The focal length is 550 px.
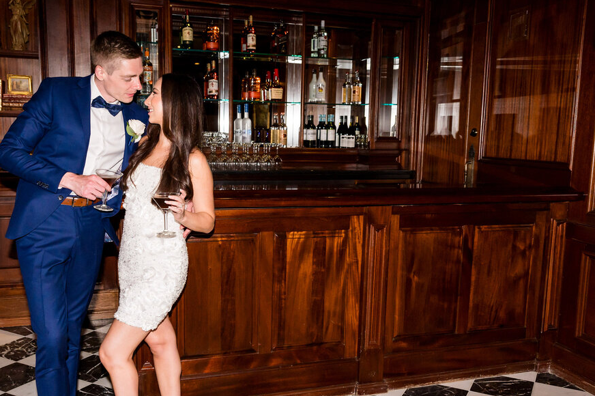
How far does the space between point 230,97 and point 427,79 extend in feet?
6.40

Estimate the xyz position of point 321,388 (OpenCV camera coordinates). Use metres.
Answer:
(0.13, 1.09, 3.06)

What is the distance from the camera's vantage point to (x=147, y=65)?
4927 mm

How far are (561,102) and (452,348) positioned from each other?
68.3 inches

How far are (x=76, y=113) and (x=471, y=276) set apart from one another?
2.40m

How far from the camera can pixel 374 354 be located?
313cm

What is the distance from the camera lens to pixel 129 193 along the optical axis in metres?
2.19

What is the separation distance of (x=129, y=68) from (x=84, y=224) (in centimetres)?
66

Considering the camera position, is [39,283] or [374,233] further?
[374,233]

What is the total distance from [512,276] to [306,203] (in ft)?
4.90

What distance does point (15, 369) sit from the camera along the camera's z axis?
11.2 feet

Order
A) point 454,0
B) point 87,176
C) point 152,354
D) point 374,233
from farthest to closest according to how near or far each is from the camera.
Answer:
1. point 454,0
2. point 374,233
3. point 152,354
4. point 87,176

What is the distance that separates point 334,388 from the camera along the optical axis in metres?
3.08

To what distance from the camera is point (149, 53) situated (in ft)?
16.2

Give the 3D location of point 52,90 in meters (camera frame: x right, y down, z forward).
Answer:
(-0.99, -0.43, 2.23)

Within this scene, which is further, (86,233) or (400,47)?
(400,47)

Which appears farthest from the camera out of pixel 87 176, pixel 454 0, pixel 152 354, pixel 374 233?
pixel 454 0

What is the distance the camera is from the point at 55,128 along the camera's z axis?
87.3 inches

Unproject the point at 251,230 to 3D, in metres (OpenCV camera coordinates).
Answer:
(-0.24, 0.17, 2.85)

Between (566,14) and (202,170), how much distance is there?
274 centimetres

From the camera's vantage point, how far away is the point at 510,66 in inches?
162

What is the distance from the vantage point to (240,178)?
4.71 m

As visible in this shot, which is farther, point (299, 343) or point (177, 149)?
point (299, 343)
